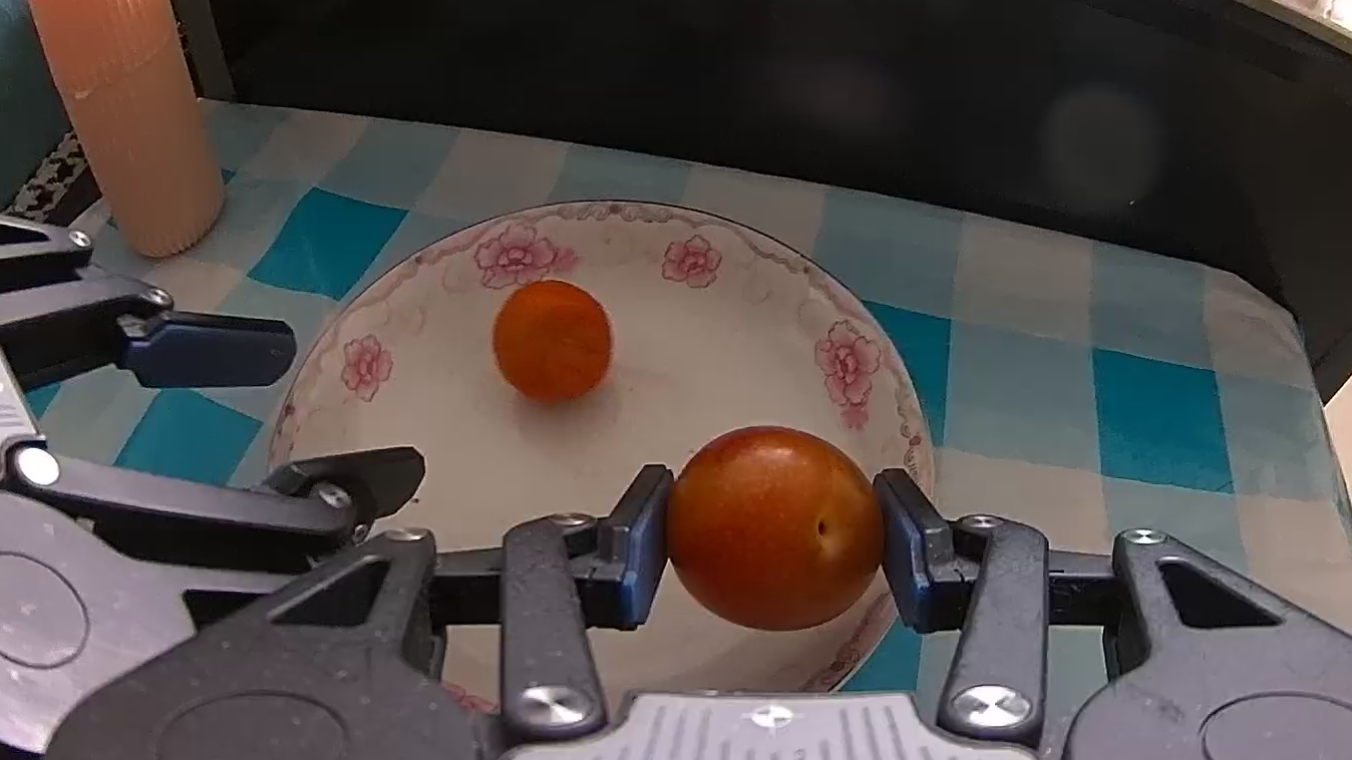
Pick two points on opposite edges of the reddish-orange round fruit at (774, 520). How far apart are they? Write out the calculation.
Physical size ≈ 3.5 cm
Edge pixels: (774, 427), (774, 630)
Size in the image = 630 - 427 = 203 px
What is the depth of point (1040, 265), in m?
0.291
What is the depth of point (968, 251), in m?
0.293
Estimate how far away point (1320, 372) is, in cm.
31.6
